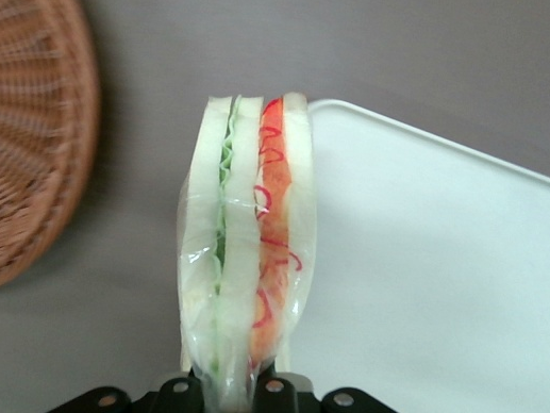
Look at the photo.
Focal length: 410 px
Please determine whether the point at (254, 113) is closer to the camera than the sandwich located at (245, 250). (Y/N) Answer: N.
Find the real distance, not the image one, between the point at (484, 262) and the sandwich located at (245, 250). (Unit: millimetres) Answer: Straight line: 266 mm.
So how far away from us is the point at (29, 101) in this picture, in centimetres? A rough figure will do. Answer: Around 29 cm.
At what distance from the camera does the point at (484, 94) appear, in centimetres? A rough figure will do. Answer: The camera is 31 cm from the point at (484, 94).
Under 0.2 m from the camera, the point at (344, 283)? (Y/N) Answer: N.
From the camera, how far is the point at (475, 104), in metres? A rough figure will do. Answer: Its depth is about 0.31 m.
